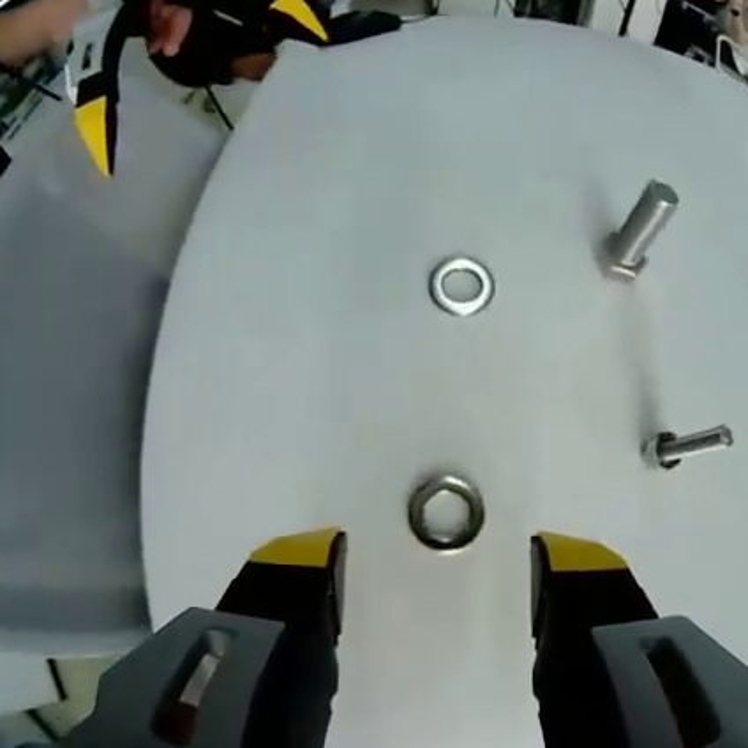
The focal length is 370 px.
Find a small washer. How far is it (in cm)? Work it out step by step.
Position in the image: (457, 265)
Opposite edges: (431, 287), (493, 287)
Apparent span = 493 - 431 = 62 px
Real span ≈ 3.4 cm
Distance from the camera = focal length * real span / apparent span = 370 * 3.4 / 62 = 20.3 cm
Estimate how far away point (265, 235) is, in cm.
22.4
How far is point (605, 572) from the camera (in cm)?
7.3
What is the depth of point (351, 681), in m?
0.14
